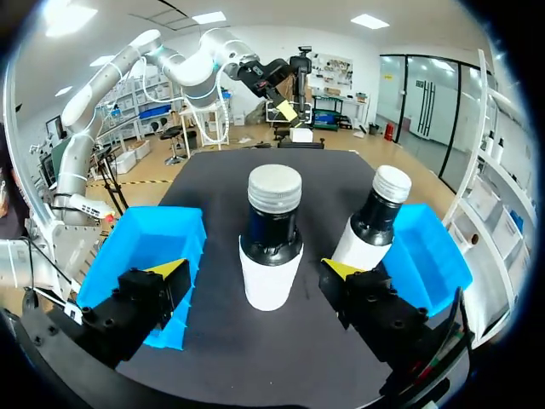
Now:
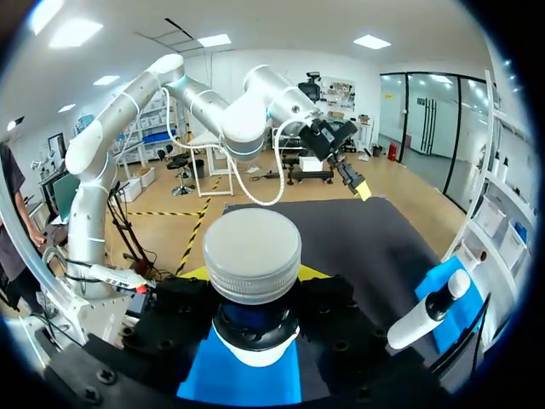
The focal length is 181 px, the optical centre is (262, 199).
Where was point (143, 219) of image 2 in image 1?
[136, 188]
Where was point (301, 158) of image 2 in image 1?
[291, 130]
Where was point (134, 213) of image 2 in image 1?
[127, 183]
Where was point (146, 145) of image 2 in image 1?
[142, 120]
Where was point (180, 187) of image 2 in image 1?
[173, 156]
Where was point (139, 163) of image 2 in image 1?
[135, 138]
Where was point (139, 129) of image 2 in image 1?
[135, 105]
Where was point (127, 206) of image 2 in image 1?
[120, 176]
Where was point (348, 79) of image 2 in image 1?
[346, 57]
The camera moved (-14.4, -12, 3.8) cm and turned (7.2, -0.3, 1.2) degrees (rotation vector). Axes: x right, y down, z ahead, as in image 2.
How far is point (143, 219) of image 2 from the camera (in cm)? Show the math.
Same point in image 1: (136, 188)
Lens distortion: too large to triangulate
Depth by eye ~ 185.9 cm
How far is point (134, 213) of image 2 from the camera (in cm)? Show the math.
Same point in image 1: (127, 183)
Lens distortion: too large to triangulate
Depth by eye ~ 196.2 cm
